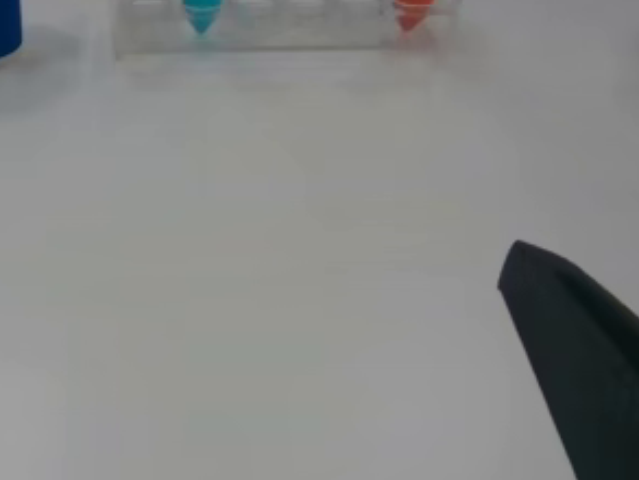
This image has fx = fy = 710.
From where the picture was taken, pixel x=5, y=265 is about 31.4 centimetres away.
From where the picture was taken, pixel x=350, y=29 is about 54.0 centimetres away.
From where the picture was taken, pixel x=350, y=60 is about 51.3 centimetres away.
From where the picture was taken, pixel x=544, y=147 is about 44.7 centimetres away.
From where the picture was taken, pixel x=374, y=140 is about 43.3 centimetres away.
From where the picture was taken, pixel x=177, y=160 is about 39.6 centimetres away.
